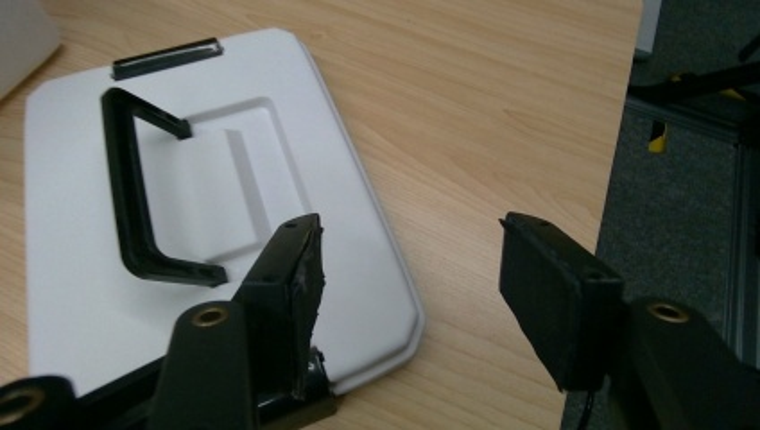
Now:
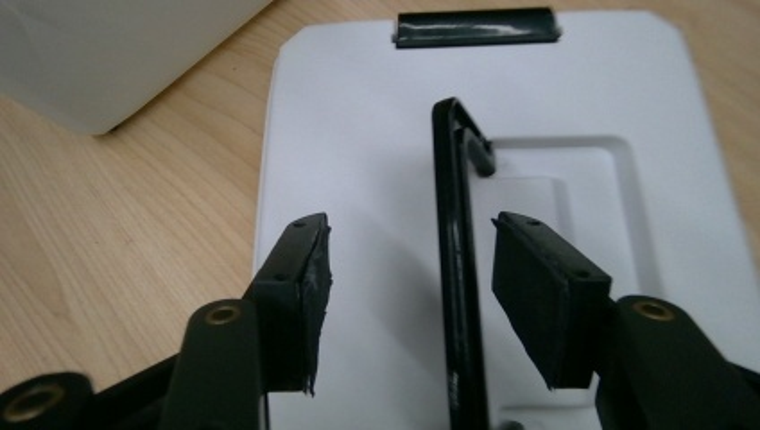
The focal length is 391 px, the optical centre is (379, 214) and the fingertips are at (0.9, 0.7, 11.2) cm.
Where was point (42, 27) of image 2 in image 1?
out of view
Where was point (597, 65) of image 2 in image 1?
[247, 62]
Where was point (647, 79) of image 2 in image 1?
[278, 62]
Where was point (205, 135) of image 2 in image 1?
out of view
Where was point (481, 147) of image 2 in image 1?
[165, 119]
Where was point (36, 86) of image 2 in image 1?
out of view
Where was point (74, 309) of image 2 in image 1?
out of view
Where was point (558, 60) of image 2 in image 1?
[222, 64]
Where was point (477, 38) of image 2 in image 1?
[169, 63]
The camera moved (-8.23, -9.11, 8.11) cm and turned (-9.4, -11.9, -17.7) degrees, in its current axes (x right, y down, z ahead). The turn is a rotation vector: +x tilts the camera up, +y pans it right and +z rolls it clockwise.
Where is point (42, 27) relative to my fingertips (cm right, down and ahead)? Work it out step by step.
Match in image 1: out of view, so can't triangulate
Depth ≈ 13.1 cm
Right of the camera = (x − centre x) × depth / focal length = (42 − 379) × 13.1 / 391 = -11.3 cm
Down from the camera = (y − centre y) × depth / focal length = (27 − 214) × 13.1 / 391 = -6.3 cm
From the fingertips = (right, down, depth) − fingertips = (-11.3, -6.3, 13.1) − (0.9, 0.7, 11.2) = (-12.2, -7.0, 1.9) cm
Between the fingers? no
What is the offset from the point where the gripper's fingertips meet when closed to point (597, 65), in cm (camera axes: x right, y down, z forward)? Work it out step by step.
Match in image 1: (247, 62)
Lens distortion: small
With the camera's turn undone = (247, 62) rotated by (9.4, 11.9, 17.7) degrees = (388, -33)
Disparity in x = 388 − 597 = -209 px
Pixels from centre = 388 − 379 = 9 px
Depth = (focal length × move right − pixels from centre × move ahead) / disparity = (391 × (-8.23) − 9 × 8.11) / (-209) = (-3217.93 − 72.99) / (-209) = -3290.92 / (-209) = 15.7 cm
Right of the camera ≈ 8.9 cm
Down from the camera ≈ -6.1 cm
From the fingertips = (right, down, depth) − fingertips = (8.9, -6.1, 15.7) − (0.9, 0.7, 11.2) = (8.0, -6.8, 4.5) cm
Between the fingers? no
